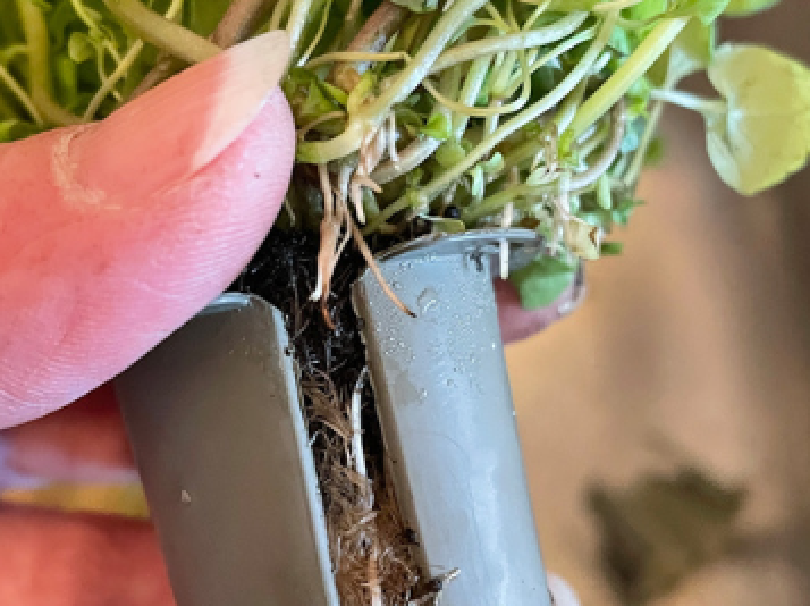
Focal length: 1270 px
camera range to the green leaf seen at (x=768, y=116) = 9.6cm
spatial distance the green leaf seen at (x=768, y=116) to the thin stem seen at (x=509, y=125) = 2.5cm
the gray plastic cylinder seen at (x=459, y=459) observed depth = 8.9cm
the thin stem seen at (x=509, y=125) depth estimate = 8.4cm
